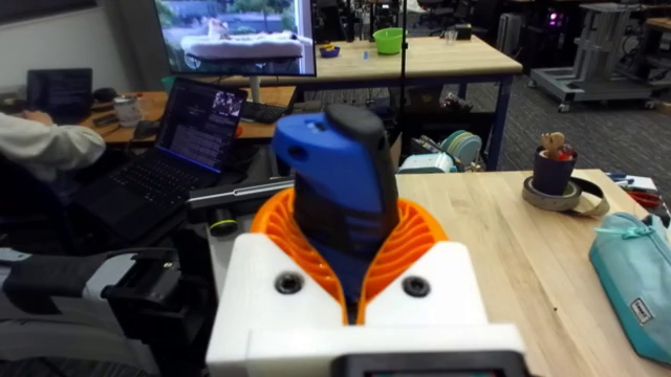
**Looking at this photo, is the spot at pixel x=506, y=85 or the spot at pixel x=58, y=187 farther from where the picture was taken?
(a) the spot at pixel x=58, y=187
(b) the spot at pixel x=506, y=85**
(b) the spot at pixel x=506, y=85

**Let me know the depth of the spot at pixel x=387, y=74.
(a) 9.2m
(b) 4.3m
(c) 0.9m
(d) 2.0m**
(d) 2.0m

**depth from camera for the spot at pixel x=360, y=18
(a) 8.3m
(b) 4.5m**
(b) 4.5m

**Find the depth of the spot at pixel x=611, y=41.
(a) 1.7m
(b) 3.5m**
(b) 3.5m

**Camera-to-spot at pixel x=172, y=154 range?
(a) 1.0m
(b) 0.7m**
(a) 1.0m

**Give an estimate of the distance between the spot at pixel x=632, y=143 and the spot at pixel x=387, y=74.
(a) 2.1m
(b) 4.2m
(c) 1.1m**
(a) 2.1m

